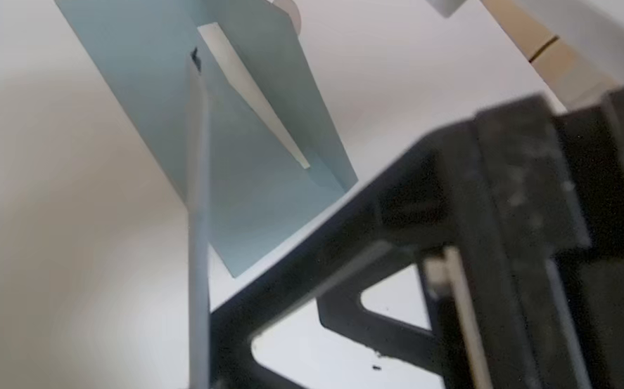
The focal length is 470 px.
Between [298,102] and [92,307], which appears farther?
[298,102]

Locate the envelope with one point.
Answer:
(250, 187)

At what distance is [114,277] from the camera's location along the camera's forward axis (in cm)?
24.1

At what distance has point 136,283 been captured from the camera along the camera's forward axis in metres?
0.246

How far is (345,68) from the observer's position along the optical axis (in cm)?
41.4

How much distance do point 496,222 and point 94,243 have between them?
0.213m

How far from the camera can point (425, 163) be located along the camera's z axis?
0.329 feet

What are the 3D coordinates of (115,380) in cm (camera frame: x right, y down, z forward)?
(-9.6, 8.6, 22.3)

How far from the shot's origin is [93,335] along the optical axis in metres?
0.225

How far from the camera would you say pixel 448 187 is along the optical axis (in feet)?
0.313

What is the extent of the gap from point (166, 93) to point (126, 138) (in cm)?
4.6

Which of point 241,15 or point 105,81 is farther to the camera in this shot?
point 241,15

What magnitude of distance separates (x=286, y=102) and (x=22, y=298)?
8.19 inches

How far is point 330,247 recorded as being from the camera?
0.115m

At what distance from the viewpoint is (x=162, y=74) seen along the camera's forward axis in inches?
12.21

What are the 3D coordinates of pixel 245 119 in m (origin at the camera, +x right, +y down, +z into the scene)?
(-0.048, -0.050, 0.332)

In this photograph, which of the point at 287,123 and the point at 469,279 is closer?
the point at 469,279
